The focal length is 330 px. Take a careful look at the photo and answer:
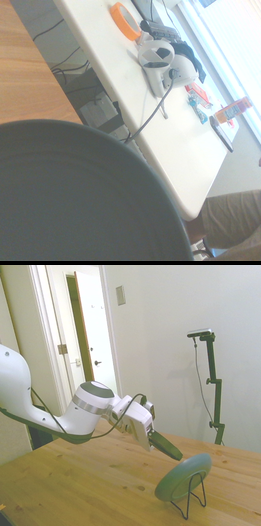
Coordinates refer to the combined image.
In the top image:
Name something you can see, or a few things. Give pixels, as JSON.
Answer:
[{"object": "dark blurry curve", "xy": [65, 196]}]

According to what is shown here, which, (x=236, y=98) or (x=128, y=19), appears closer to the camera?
(x=128, y=19)

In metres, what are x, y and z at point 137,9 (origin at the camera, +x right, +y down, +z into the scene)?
(0.026, -0.417, 1.142)

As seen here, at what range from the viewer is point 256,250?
1.034 metres

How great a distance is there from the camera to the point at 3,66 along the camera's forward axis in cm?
43.7

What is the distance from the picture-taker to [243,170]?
1.955m

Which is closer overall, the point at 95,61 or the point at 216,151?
the point at 95,61

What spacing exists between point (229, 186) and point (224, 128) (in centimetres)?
76.2

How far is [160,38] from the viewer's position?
43.08 inches

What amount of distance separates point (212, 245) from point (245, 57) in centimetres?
110.6

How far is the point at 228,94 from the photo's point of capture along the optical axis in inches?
75.86

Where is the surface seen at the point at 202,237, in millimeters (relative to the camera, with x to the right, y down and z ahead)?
(280, 421, 1290)

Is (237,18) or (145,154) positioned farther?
(237,18)

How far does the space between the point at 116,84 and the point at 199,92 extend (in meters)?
0.600

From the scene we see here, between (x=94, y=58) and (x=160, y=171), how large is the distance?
252 millimetres

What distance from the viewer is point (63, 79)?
43.53 inches

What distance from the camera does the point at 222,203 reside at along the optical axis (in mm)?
1286

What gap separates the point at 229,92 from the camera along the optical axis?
191.8cm
